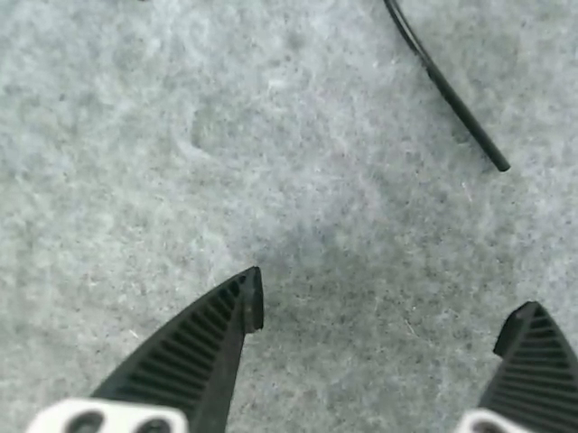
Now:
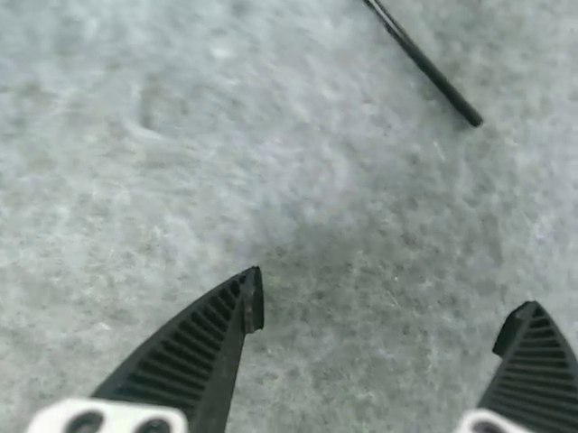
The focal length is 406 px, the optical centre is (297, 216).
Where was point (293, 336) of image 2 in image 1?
[314, 356]
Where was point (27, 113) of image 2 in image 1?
[81, 121]
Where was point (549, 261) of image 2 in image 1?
[558, 304]
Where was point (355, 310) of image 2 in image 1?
[374, 337]
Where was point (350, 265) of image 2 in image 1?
[373, 293]
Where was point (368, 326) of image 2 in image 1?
[385, 352]
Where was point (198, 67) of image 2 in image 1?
[249, 92]
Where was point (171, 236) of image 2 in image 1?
[206, 251]
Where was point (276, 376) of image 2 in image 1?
[292, 394]
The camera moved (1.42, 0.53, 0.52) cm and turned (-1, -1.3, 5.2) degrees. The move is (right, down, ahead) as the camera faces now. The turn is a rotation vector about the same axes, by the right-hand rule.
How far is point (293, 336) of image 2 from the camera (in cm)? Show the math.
Same point in image 1: (314, 356)
Lens distortion: small
Corrected for the turn = (314, 356) rotated by (1, 1.3, -5.2) degrees = (335, 346)
Disparity in x = 335 - 293 = 42 px
Pixels from centre = 335 - 297 = 38 px
Depth = (focal length * move right - pixels from centre * move ahead) / disparity = (406 * 1.42 - 38 * 0.52) / 42 = (576.52 - 19.76) / 42 = 556.76 / 42 = 13.3 cm
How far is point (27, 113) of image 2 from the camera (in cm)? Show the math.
Same point in image 1: (81, 121)
Lens distortion: small
Corrected for the turn = (81, 121) rotated by (1, 1.3, -5.2) degrees = (84, 134)
Disparity in x = 84 - 27 = 57 px
Pixels from centre = 84 - 297 = -213 px
Depth = (focal length * move right - pixels from centre * move ahead) / disparity = (406 * 1.42 - (-213) * 0.52) / 57 = (576.52 - (-110.76)) / 57 = 687.28 / 57 = 12.1 cm
